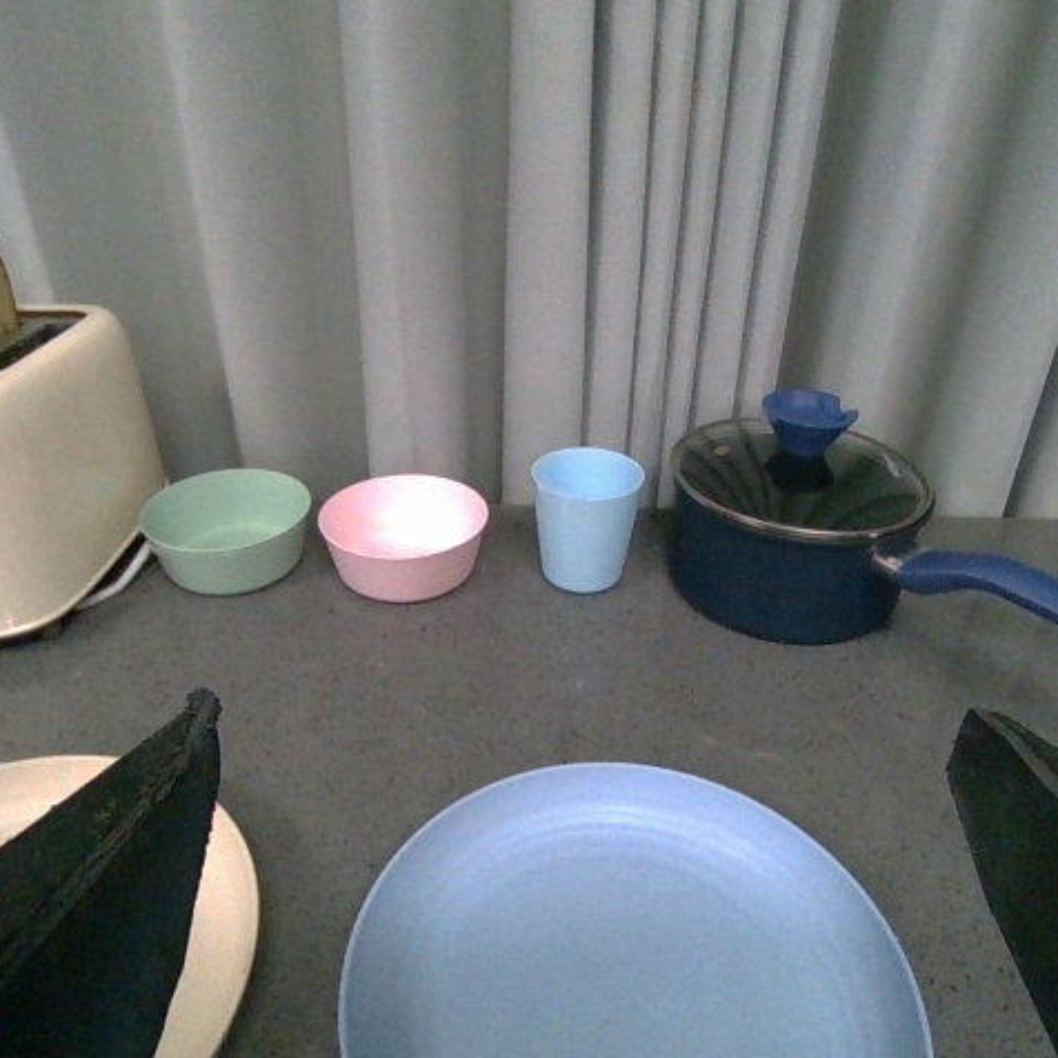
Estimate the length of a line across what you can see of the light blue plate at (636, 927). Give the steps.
Physical size: about 21.2 cm
Opposite edges: (361, 910), (879, 910)
Apparent size = 879 - 361 = 518 px
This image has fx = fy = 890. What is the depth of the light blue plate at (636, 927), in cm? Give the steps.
Distance from the camera = focal length * physical size / apparent size = 890 * 21.2 / 518 = 36.4 cm
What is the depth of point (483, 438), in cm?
70.9
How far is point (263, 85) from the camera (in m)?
0.571
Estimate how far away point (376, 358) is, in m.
0.648
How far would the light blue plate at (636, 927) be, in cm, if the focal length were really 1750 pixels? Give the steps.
Distance from the camera = focal length * physical size / apparent size = 1750 * 21.2 / 518 = 71.6 cm
